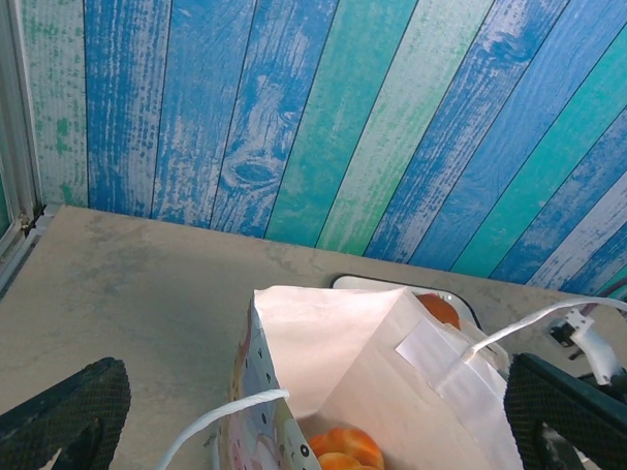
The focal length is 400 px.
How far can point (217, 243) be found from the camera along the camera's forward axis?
0.647 meters

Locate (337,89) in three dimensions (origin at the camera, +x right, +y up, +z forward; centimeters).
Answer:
(3.3, 20.2, 56.0)

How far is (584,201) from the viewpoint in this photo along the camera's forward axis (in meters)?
0.730

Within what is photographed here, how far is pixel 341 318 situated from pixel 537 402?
0.219m

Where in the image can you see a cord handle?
(230,408)

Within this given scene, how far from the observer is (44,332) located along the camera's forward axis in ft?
1.487

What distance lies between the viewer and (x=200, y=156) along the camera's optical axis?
602 mm

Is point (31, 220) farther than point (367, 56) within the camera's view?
Yes

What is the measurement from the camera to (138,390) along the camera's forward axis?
438 mm

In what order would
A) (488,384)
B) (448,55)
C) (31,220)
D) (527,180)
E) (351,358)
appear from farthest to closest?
(527,180)
(31,220)
(448,55)
(351,358)
(488,384)

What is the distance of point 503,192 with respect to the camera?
0.701 meters

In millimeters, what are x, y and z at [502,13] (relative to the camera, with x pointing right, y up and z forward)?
(245, 286, 517)

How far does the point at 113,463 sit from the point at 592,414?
1.438ft

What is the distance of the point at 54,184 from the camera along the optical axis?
601mm

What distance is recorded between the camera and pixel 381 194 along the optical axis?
68.1cm

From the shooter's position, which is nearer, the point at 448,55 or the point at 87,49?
the point at 87,49

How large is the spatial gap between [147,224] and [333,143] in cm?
31.5

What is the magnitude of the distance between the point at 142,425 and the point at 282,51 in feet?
1.536
